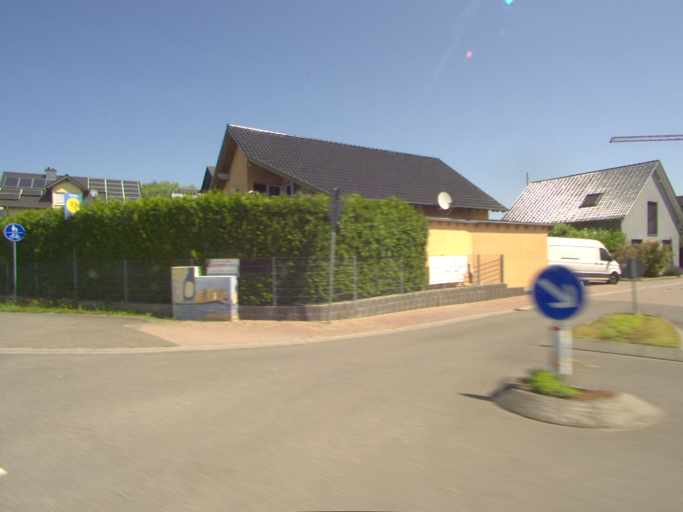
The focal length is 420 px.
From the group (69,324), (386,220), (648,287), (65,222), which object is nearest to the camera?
(69,324)

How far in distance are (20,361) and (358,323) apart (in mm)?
7060

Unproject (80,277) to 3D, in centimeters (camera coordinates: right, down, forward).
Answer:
(-864, 68, 1399)

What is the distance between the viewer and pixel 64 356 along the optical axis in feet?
23.4

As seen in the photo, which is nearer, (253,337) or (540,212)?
(253,337)

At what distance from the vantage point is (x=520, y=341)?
8.57 m

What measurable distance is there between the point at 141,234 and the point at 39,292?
19.4 feet

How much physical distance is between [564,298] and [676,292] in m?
20.1

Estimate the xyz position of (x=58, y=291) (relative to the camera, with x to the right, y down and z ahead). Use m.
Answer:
(-9.80, 1.17, 14.62)

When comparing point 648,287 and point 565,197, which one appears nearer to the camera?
point 648,287

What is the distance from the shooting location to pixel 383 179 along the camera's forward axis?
894 inches

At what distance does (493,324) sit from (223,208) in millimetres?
7945

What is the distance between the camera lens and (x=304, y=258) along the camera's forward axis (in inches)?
440

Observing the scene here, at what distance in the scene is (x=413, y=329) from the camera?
34.8ft

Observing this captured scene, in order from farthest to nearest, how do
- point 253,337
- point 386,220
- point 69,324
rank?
point 386,220 → point 69,324 → point 253,337

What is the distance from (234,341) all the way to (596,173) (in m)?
38.7

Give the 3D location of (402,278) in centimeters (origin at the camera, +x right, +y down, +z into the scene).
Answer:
(205, 72, 1396)

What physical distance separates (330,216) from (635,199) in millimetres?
29892

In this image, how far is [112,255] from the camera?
514 inches

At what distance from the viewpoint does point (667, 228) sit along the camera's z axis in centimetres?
3472

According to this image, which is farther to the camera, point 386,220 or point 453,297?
point 453,297

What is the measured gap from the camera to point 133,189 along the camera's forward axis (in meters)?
48.6

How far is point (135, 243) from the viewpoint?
12.5 meters
